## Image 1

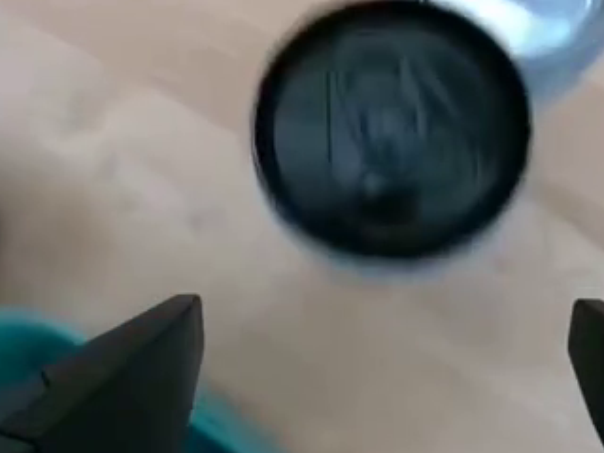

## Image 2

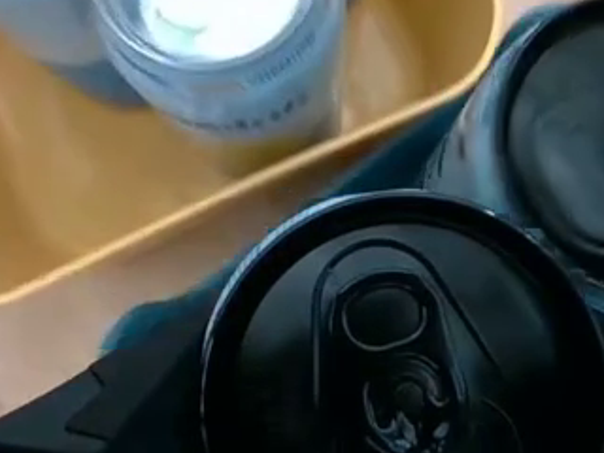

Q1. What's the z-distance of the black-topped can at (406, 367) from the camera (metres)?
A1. It's about 0.083 meters away.

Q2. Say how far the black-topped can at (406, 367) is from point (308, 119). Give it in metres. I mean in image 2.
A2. Best guess: 0.108 meters.

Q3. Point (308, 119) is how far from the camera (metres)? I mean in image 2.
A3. Roughly 0.178 meters.

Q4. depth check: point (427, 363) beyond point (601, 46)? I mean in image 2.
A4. No

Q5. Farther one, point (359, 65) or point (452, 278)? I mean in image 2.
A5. It's point (359, 65).

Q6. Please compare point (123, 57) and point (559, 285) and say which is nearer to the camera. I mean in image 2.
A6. Point (559, 285) sits closer.

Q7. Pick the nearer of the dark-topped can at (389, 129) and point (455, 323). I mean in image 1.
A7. Closer: the dark-topped can at (389, 129)

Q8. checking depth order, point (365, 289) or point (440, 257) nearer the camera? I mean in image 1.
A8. Point (440, 257) is closer.

